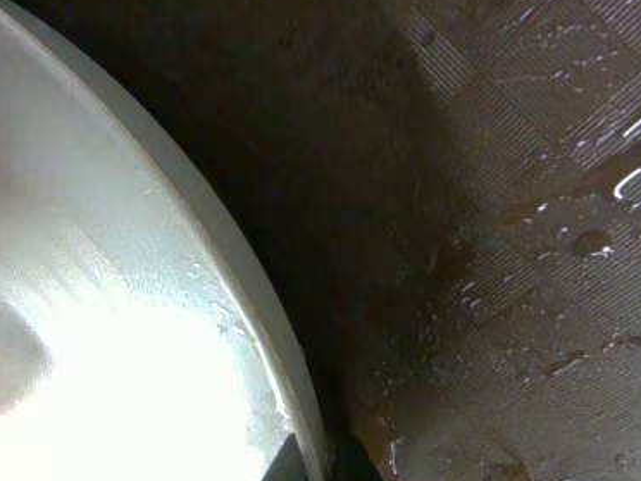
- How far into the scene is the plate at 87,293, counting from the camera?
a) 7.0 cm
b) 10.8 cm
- b)
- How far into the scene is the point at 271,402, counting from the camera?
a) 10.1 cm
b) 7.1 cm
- a)
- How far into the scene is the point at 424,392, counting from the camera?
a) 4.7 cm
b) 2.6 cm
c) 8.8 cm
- c)
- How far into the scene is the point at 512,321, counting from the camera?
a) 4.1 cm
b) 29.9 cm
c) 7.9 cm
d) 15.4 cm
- c)
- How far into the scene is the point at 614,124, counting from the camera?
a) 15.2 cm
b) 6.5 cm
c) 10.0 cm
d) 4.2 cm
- b)
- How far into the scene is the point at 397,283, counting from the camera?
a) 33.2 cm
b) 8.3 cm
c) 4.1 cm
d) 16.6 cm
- b)
